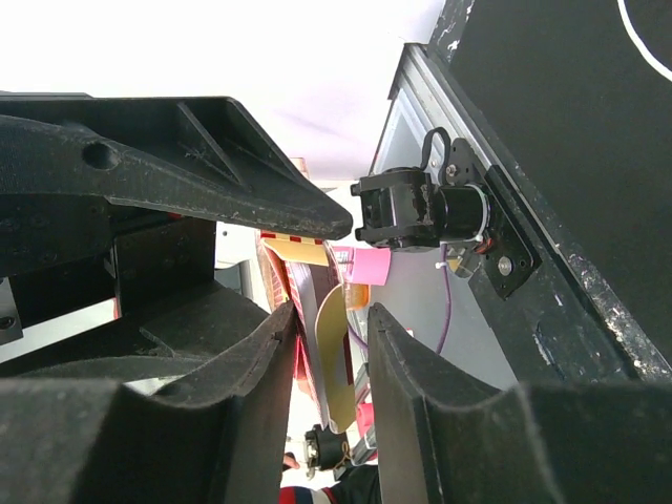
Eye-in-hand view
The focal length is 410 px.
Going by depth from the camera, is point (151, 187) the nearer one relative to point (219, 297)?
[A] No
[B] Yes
B
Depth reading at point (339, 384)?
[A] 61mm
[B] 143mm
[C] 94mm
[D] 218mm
B
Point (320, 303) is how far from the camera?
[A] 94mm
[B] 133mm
B
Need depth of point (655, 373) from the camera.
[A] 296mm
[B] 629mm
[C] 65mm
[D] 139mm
A
